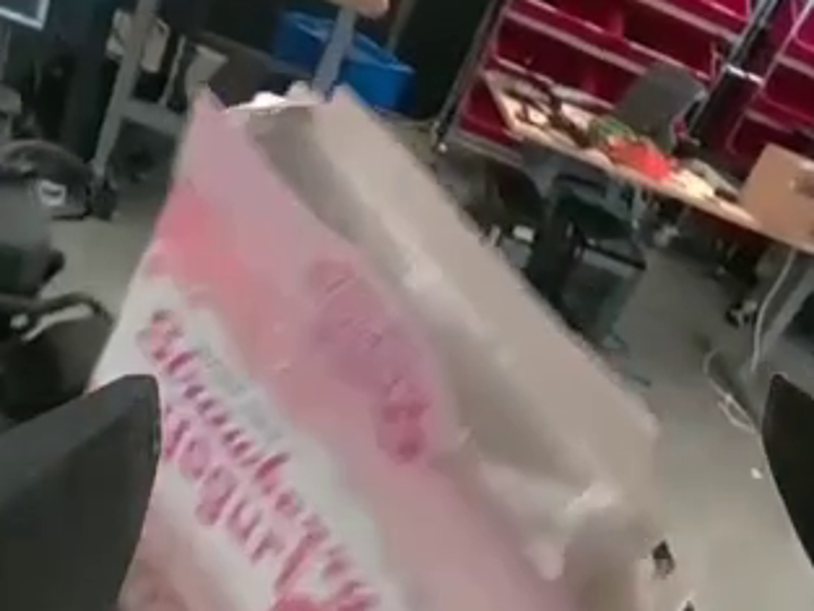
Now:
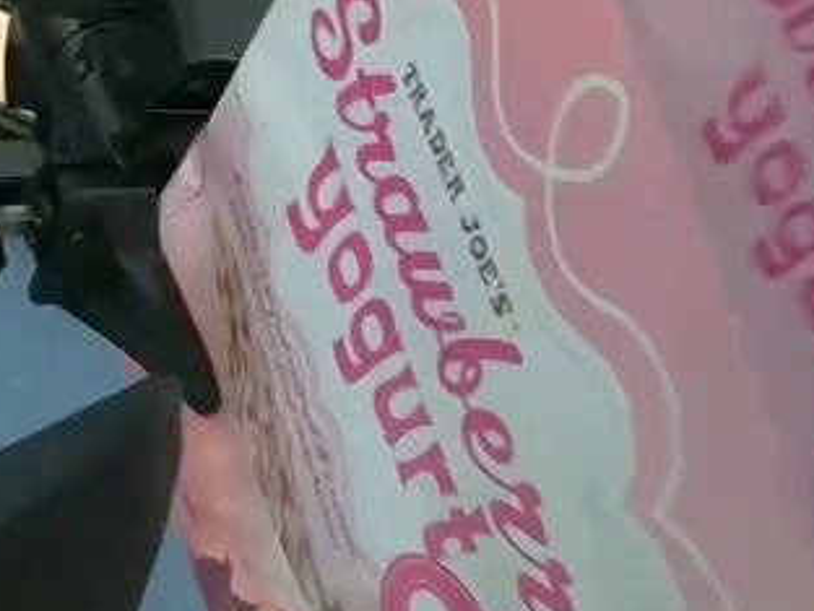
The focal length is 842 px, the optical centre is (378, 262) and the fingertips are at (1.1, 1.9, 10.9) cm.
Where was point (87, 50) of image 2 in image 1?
out of view
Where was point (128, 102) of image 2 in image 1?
[16, 412]
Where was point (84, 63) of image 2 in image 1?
out of view
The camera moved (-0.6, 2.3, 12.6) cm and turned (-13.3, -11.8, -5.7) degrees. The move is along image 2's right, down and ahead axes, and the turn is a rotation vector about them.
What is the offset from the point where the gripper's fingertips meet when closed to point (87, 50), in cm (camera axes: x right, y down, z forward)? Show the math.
In image 1: out of view, so can't triangulate
Depth by eye ~ 30.0 cm
Right of the camera = (x - centre x) * depth / focal length = (87 - 378) * 30.0 / 842 = -10.4 cm
Down from the camera = (y - centre y) * depth / focal length = (50 - 262) * 30.0 / 842 = -7.6 cm
Offset = (right, down, depth) - fingertips = (-10.4, -7.6, 30.0) - (1.1, 1.9, 10.9) = (-11.5, -9.5, 19.1) cm
If I closed now, would that point be between the fingertips? no
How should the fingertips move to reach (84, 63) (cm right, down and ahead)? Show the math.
In image 1: out of view, so can't triangulate
Depth by eye ~ 30.1 cm
Right of the camera = (x - centre x) * depth / focal length = (84 - 378) * 30.1 / 842 = -10.5 cm
Down from the camera = (y - centre y) * depth / focal length = (63 - 262) * 30.1 / 842 = -7.1 cm
Offset = (right, down, depth) - fingertips = (-10.5, -7.1, 30.1) - (1.1, 1.9, 10.9) = (-11.6, -9.0, 19.2) cm
If I closed now, would that point be between the fingertips? no
